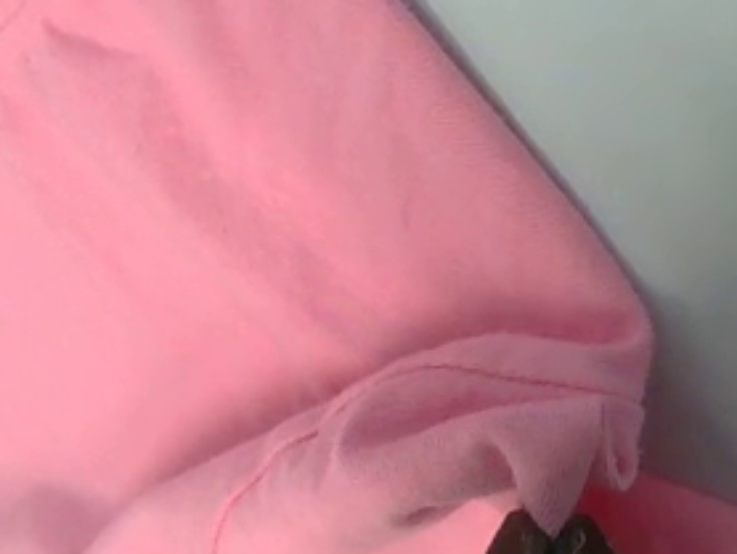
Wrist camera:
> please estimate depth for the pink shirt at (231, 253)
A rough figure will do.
20 cm
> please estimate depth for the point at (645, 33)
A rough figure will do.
13 cm
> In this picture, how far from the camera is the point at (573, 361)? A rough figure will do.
15 cm
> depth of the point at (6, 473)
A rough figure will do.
32 cm
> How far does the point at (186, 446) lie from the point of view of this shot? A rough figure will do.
24 cm
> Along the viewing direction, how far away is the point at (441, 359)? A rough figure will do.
16 cm
